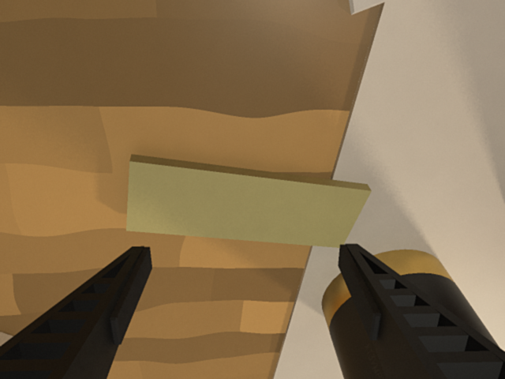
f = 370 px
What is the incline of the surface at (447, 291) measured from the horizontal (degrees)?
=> 90 deg
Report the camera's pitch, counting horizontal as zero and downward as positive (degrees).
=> 52 deg
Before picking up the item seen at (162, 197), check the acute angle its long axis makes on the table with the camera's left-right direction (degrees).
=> 13 deg
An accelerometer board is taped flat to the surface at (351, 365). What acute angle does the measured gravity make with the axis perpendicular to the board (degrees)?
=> 90 deg
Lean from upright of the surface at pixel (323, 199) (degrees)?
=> 90 deg
